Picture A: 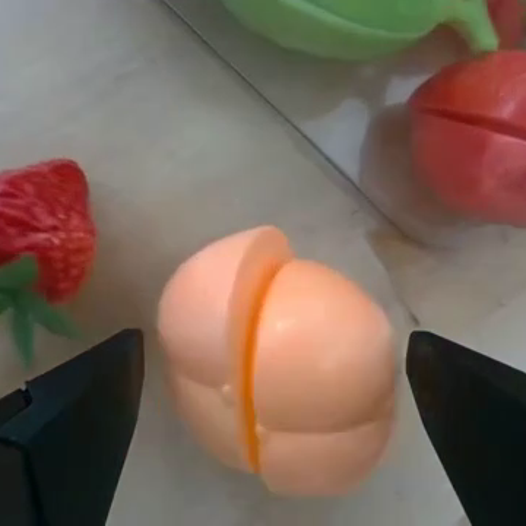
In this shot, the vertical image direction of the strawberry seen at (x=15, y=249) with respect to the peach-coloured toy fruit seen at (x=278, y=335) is up.
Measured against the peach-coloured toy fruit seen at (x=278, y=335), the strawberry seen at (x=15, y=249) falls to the left in the image.
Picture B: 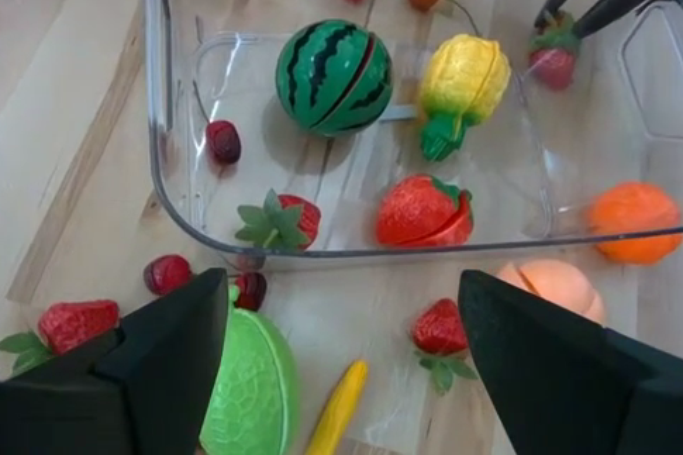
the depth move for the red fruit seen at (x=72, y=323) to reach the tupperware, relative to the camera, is farther
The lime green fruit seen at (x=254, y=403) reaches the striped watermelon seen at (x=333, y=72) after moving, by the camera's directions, 3.5 centimetres right, 14.7 centimetres up and 3.2 centimetres forward.
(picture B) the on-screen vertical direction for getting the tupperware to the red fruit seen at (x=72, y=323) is down
